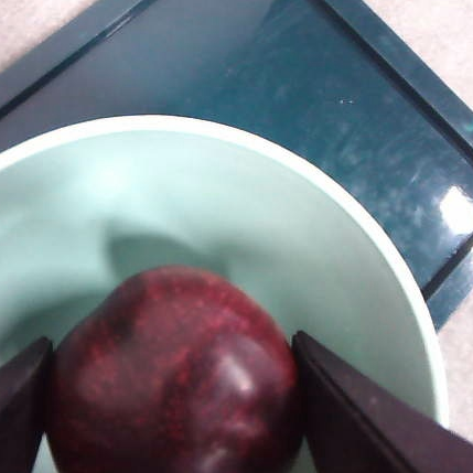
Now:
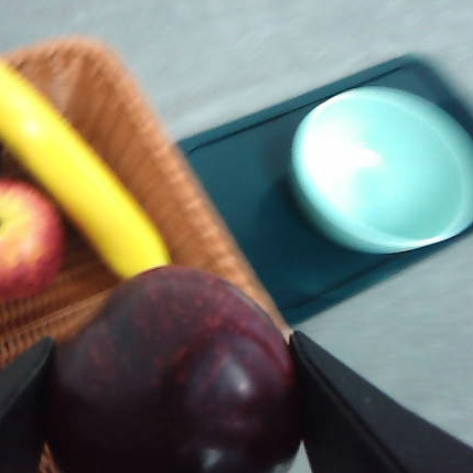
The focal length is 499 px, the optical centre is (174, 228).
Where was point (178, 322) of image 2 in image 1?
moved
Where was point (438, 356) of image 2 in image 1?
out of view
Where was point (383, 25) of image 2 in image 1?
out of view
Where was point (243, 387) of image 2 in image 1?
moved
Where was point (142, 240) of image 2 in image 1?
out of view
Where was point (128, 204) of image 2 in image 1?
out of view
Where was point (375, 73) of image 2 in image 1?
out of view
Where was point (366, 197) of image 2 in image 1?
hidden
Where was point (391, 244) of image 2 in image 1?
out of view
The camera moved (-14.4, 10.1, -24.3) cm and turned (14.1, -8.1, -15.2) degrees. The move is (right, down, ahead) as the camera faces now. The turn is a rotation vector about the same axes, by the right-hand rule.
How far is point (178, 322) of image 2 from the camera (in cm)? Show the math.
Same point in image 1: it moved, so can't triangulate
Depth ≈ 9.7 cm
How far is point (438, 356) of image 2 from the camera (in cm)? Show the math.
Same point in image 1: out of view, so can't triangulate
Depth ≈ 34.2 cm
